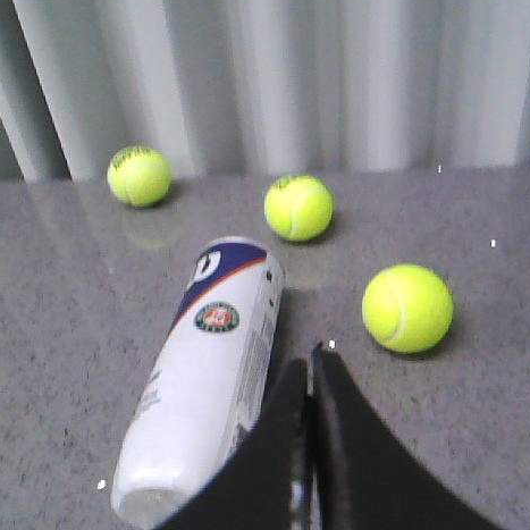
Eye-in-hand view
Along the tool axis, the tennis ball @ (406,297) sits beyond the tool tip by 25.7 centimetres.
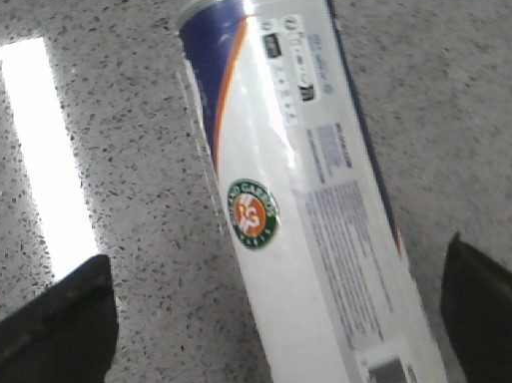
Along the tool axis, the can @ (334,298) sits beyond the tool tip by 5.8 centimetres.
